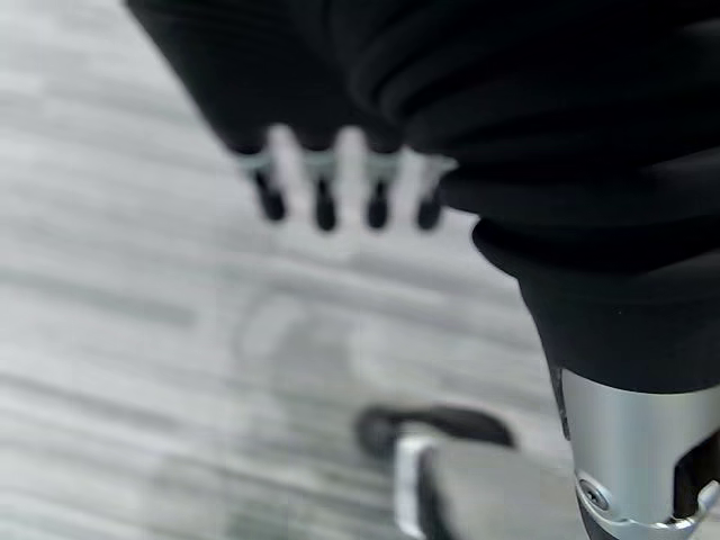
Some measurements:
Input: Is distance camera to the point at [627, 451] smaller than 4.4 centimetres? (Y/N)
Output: N
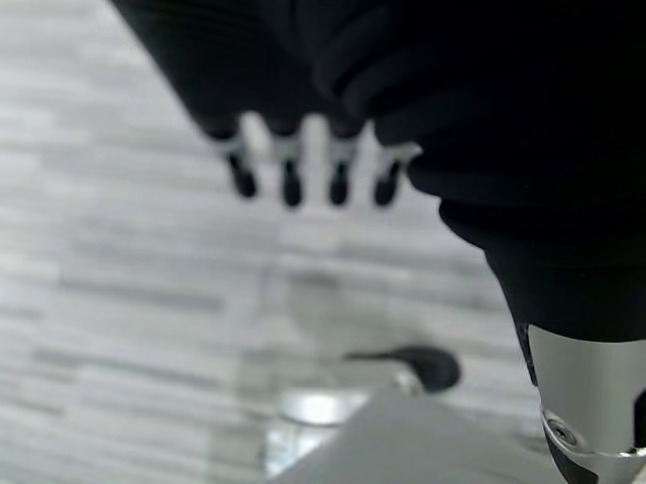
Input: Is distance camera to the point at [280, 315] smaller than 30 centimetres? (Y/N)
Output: N
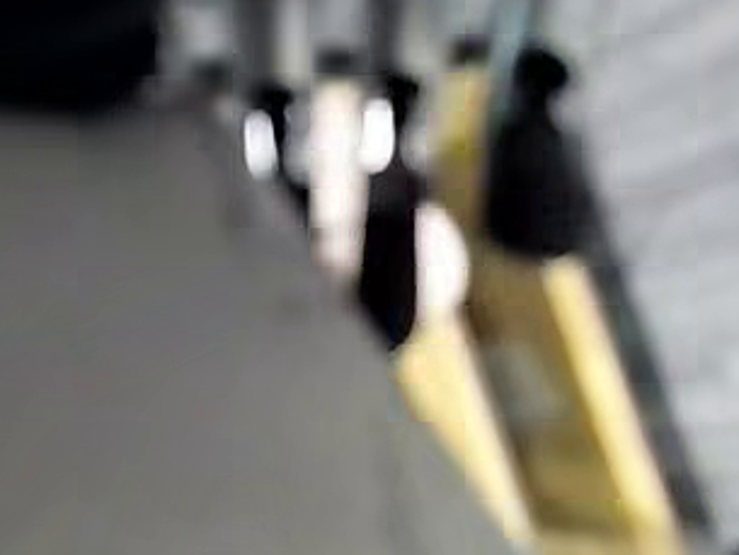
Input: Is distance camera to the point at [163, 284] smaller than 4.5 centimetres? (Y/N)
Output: N
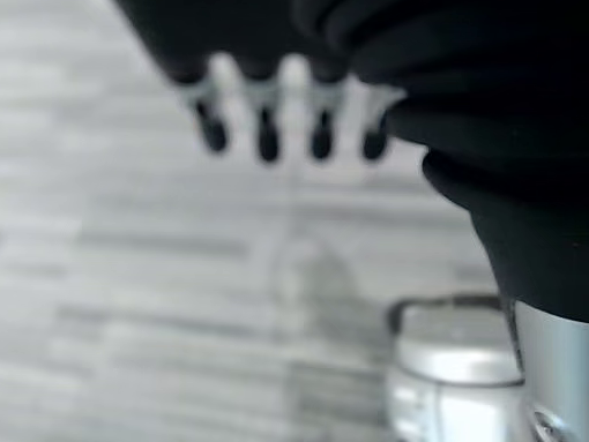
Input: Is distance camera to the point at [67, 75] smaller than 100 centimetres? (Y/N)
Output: Y
